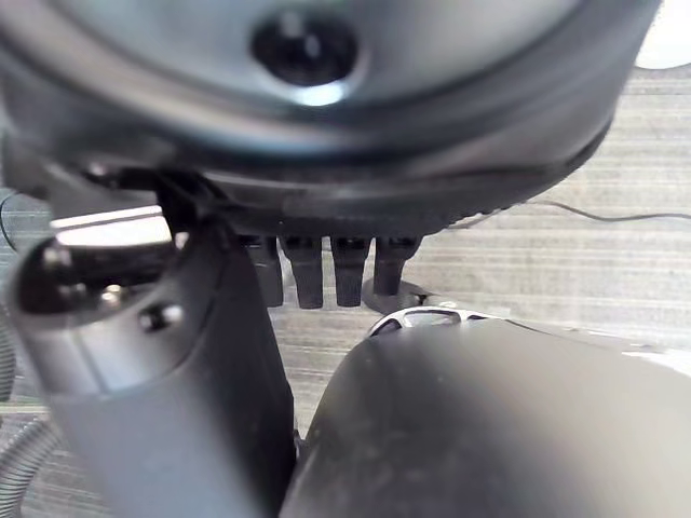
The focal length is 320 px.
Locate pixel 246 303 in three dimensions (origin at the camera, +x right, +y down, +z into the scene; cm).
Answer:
(-2.0, 0.7, 6.8)

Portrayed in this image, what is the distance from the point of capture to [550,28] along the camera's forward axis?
0.043 meters

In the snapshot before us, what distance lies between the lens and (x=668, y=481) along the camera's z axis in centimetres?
6.0

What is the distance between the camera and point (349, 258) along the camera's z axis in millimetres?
140

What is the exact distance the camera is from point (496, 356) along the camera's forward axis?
88mm

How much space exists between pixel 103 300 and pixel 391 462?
0.176 feet

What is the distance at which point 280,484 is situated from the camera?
0.231 feet

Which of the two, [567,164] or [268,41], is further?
[567,164]

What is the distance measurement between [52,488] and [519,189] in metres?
1.092

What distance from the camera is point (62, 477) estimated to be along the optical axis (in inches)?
28.45

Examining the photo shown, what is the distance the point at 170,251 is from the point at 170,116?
21mm

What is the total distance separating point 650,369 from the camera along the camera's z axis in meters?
0.095

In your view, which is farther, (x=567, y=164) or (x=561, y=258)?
(x=561, y=258)

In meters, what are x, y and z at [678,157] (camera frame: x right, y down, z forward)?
(0.548, -0.187, 0.528)

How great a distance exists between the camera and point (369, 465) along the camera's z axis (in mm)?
58

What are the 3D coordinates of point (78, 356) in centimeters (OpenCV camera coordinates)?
(-3.6, 1.1, 4.3)

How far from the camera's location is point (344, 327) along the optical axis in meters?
0.634

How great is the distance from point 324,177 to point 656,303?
0.717 metres

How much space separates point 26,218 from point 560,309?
1096 millimetres

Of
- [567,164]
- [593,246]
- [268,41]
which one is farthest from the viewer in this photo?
[593,246]

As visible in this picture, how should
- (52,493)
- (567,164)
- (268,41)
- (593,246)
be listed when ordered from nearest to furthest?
(268,41)
(567,164)
(593,246)
(52,493)

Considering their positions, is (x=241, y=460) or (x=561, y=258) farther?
(x=561, y=258)
